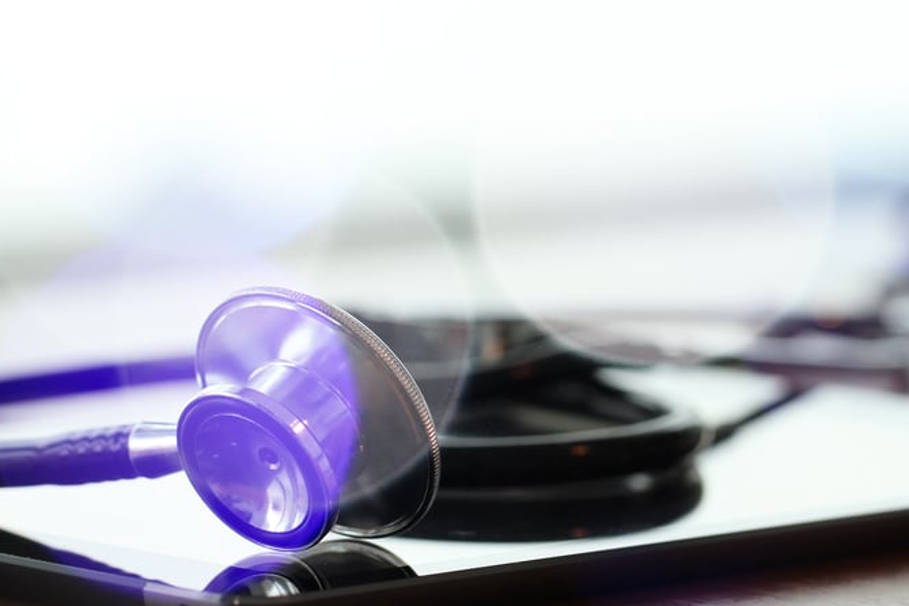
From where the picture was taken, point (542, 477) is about 36.2 centimeters away.
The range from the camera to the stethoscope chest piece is 31.6 centimeters.
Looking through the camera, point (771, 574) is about 34.6 centimeters away.
